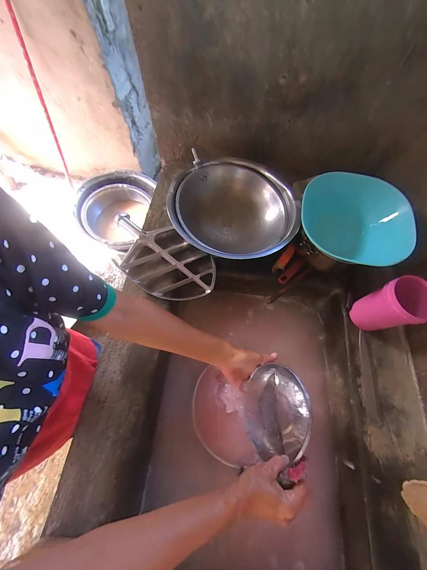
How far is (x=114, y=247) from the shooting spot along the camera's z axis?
102.5 centimetres

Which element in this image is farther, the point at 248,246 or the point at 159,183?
the point at 159,183

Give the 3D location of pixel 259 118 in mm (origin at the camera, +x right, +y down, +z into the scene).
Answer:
(119, -432, 556)

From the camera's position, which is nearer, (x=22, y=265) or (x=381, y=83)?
(x=22, y=265)

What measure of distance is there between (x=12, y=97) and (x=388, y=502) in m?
2.408

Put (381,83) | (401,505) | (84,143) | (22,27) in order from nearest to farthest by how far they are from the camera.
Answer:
(401,505)
(381,83)
(22,27)
(84,143)

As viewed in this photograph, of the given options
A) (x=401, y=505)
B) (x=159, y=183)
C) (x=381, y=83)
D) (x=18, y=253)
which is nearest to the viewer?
(x=18, y=253)

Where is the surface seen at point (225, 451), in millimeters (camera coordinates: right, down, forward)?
(27, 379, 487)

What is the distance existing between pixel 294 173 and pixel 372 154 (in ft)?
0.703

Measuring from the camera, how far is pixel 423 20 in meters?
0.377

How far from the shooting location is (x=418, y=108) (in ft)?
1.648

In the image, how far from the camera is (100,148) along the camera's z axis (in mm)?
1550

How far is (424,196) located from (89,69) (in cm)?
160.7

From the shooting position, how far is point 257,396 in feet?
1.468

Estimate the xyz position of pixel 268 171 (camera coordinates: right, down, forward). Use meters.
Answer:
(0.153, -0.317, 0.598)

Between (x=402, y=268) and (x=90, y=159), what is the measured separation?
6.639 feet

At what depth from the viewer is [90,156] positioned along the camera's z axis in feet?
5.336

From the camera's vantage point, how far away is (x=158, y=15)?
43.4 cm

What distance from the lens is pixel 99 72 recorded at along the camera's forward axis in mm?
1135

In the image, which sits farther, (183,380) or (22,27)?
(22,27)

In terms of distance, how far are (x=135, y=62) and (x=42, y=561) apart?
6.537ft

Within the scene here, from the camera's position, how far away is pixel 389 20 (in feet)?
1.241

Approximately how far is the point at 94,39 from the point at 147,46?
991mm
